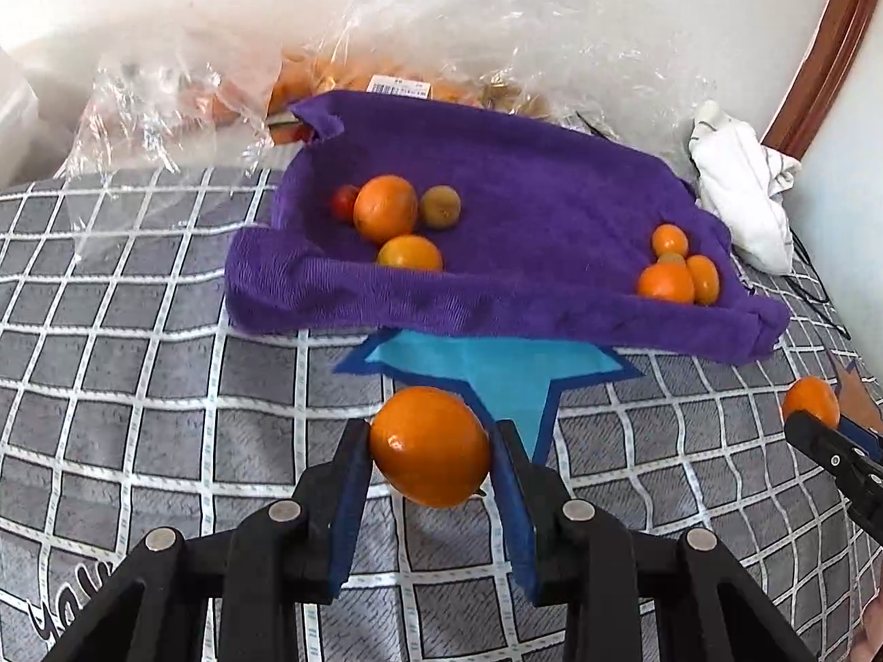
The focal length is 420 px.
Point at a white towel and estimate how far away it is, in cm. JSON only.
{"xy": [745, 179], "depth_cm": 33.0}
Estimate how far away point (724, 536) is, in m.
0.172
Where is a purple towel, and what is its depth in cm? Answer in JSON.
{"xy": [548, 250], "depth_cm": 27.8}
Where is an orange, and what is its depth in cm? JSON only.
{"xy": [430, 447], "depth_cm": 10.4}
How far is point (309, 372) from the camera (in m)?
0.196
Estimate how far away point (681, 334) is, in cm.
23.9
